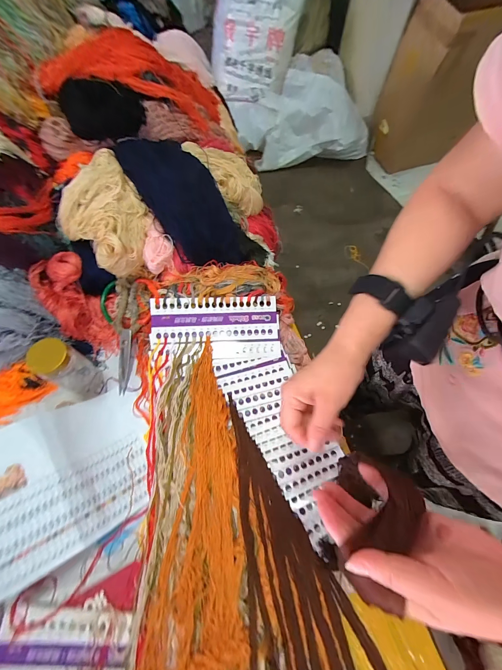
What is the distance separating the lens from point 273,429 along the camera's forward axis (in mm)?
502

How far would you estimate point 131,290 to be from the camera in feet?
1.886

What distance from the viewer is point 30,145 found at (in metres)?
0.551

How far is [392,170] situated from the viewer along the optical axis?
5.967ft

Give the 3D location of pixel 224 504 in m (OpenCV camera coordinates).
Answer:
(-0.041, 0.262, 0.449)

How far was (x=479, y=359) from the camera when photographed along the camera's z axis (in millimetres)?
300

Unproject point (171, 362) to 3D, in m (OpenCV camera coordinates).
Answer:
(-0.148, 0.051, 0.541)

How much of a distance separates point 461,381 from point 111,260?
0.542m

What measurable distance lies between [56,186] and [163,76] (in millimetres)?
308

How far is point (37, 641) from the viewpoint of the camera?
382mm

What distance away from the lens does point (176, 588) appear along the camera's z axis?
40.7 cm

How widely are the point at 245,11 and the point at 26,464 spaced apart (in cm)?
161.3

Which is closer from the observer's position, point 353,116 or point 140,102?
point 140,102

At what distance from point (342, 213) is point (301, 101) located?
532 mm

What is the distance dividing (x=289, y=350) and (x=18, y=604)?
0.554 meters

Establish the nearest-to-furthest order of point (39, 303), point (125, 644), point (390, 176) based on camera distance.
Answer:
1. point (125, 644)
2. point (39, 303)
3. point (390, 176)

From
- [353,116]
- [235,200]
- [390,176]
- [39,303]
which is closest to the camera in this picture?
[39,303]

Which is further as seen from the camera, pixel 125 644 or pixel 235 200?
pixel 235 200

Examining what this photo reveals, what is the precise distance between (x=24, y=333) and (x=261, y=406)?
42.2 cm

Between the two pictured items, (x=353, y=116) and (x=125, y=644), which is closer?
(x=125, y=644)

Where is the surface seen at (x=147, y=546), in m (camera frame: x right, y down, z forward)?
(-0.159, 0.326, 0.446)

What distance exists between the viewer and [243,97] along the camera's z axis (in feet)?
4.428

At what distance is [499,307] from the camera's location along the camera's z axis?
0.873ft
